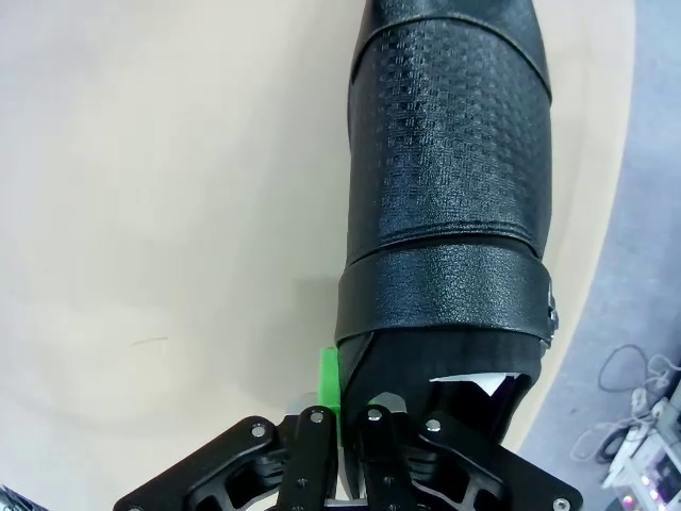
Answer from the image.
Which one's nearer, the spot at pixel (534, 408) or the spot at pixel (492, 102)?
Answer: spot at pixel (492, 102)
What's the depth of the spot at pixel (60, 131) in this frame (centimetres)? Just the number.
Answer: 16.3
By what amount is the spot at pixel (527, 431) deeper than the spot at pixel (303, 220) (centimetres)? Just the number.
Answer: 5.0
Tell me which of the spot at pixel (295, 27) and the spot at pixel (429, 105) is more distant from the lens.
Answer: spot at pixel (295, 27)
